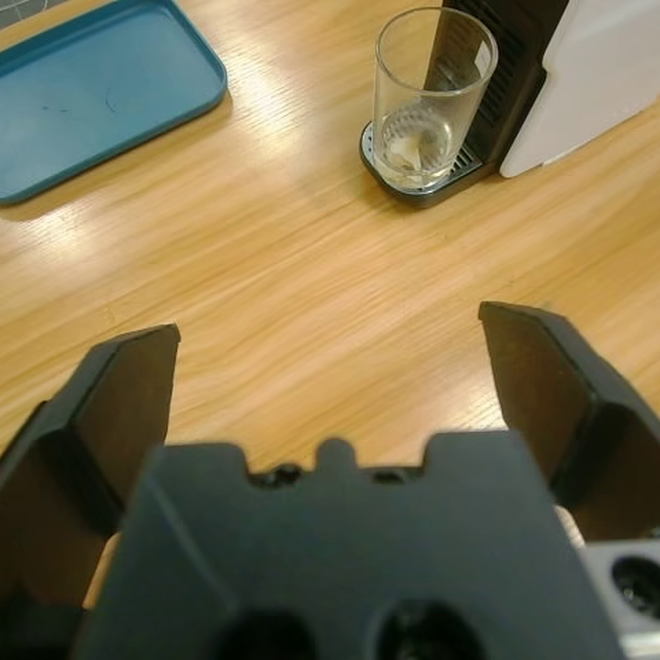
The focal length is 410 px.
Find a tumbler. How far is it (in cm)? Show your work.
Location: (432, 96)
Opposite edges: (374, 93), (481, 99)
Size in the image = sqrt((481 - 374)**2 + (99 - 93)**2) = 107 px
Actual size ~ 6.6 cm
Depth = focal length * actual size / size in the image = 410 * 6.6 / 107 = 25.3 cm
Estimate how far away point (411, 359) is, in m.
0.30
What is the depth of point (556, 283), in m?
0.32
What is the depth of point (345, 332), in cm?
30.5
